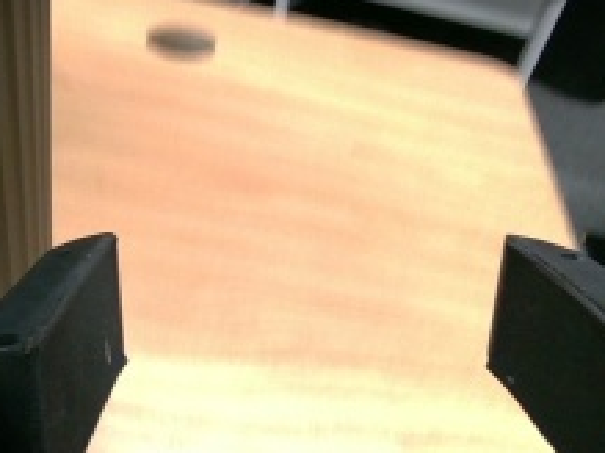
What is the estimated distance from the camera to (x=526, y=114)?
0.43 metres

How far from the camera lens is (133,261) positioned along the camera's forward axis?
249 mm

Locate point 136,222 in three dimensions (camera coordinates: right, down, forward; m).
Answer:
(-0.075, -0.002, 0.267)

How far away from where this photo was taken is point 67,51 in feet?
1.22

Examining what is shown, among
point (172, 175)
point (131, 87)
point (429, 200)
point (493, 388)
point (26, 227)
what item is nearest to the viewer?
point (26, 227)

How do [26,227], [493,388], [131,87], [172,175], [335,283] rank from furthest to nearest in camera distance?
[131,87] → [172,175] → [335,283] → [493,388] → [26,227]

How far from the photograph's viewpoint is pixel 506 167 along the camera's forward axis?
1.206 feet

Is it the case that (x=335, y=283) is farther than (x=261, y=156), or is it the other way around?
(x=261, y=156)

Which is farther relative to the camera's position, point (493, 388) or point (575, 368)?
point (493, 388)

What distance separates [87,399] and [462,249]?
24.3 cm

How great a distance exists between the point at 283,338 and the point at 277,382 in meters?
0.02

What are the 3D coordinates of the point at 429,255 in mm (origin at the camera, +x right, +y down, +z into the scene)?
(59, 14, 290)

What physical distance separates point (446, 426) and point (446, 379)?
0.02m

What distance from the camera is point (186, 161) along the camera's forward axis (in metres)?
0.31

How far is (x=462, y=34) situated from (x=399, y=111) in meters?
1.78

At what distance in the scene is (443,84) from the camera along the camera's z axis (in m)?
0.44

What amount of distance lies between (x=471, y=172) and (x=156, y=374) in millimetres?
224

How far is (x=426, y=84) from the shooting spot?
437 mm

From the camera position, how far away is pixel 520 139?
39.8 centimetres

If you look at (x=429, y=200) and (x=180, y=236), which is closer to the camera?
(x=180, y=236)

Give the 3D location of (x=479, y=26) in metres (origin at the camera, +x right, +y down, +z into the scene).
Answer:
(0.568, -0.649, 1.996)

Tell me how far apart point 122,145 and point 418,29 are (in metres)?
1.92

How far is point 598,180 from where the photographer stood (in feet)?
5.50
